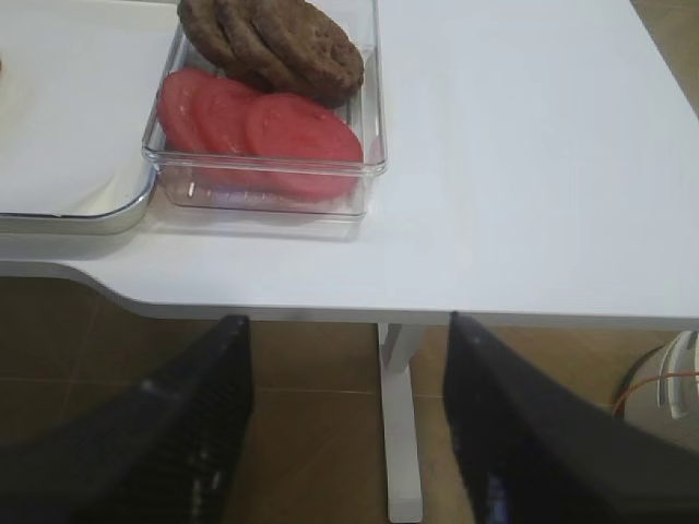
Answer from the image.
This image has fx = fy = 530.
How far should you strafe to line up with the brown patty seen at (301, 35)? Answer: Left by 3.2 centimetres
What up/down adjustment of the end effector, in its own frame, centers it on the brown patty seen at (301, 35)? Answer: Up by 6.7 centimetres
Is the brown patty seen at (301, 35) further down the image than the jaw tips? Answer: No
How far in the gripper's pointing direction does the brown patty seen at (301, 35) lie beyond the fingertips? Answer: 28.4 centimetres
